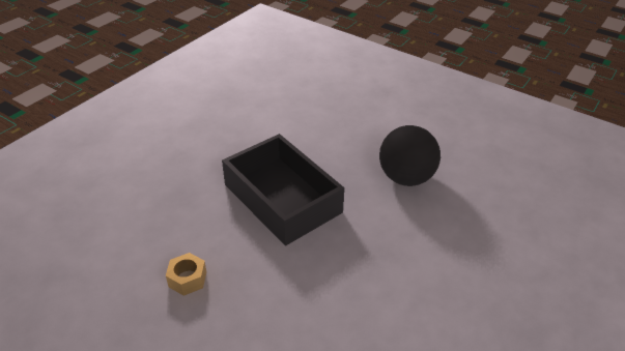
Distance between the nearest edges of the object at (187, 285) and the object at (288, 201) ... 78 mm
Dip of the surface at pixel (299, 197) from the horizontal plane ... 0°
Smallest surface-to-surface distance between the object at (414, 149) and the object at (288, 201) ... 58 mm
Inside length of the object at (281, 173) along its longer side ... 103 mm
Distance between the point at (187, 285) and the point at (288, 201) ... 145 mm
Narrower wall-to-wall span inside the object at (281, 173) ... 66 mm
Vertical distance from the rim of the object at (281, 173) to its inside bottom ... 31 mm
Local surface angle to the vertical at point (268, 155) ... 0°
